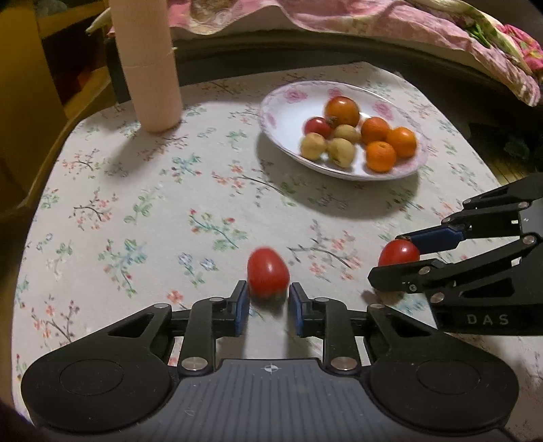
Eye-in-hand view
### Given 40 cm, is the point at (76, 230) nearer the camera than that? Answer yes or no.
yes

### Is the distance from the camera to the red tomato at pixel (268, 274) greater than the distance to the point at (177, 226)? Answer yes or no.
no

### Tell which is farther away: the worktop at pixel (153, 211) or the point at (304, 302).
the worktop at pixel (153, 211)

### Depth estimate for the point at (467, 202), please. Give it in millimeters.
~155 mm

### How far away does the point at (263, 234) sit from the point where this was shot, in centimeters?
~20.2 cm

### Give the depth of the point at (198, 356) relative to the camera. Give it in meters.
~0.064 m

